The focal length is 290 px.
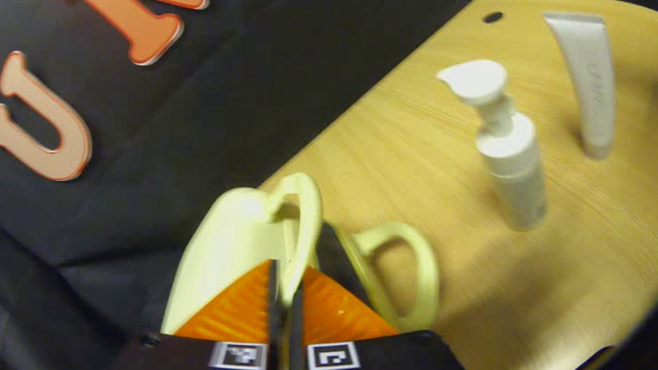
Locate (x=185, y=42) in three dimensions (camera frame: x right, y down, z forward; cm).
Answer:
(-27.6, -31.5, 43.7)

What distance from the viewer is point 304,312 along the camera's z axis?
0.340 feet

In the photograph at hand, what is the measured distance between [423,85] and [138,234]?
0.878m

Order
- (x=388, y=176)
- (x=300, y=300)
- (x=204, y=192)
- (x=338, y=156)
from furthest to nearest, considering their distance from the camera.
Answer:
(x=204, y=192) > (x=338, y=156) > (x=388, y=176) > (x=300, y=300)

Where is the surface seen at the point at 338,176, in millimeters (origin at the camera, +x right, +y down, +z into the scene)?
(18, -16, 528)

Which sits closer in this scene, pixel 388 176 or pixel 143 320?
pixel 388 176

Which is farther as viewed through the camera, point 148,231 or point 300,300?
point 148,231

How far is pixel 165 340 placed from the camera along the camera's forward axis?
6.5 cm

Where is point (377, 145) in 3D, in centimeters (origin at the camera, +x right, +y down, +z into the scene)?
(9.0, -7.9, 50.7)

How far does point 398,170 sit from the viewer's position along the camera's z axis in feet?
1.425

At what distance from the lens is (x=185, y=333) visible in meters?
0.077

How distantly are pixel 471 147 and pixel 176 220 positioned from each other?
0.744 meters

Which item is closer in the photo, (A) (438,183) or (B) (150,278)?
(A) (438,183)

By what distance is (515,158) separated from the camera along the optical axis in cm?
15.5

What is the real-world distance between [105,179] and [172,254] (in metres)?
0.357

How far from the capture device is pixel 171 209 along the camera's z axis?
691 millimetres

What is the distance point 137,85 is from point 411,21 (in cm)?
64.5

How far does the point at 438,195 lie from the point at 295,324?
0.989 ft

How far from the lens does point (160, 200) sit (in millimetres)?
658

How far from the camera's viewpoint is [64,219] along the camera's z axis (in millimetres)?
586

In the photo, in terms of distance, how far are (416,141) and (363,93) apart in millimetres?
260

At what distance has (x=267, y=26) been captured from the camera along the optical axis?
1.553 ft

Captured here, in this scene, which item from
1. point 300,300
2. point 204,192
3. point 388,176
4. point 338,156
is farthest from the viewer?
point 204,192
